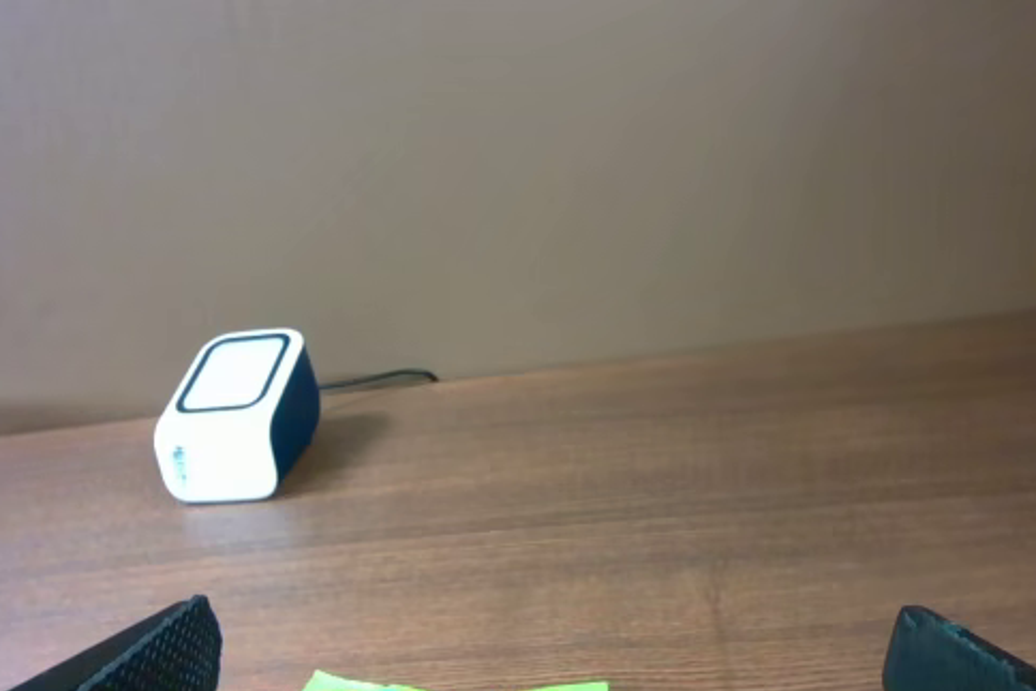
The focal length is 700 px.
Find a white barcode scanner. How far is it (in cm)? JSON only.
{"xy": [242, 416], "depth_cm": 48.2}
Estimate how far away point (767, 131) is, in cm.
55.2
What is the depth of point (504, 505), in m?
0.449
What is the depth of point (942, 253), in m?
0.594
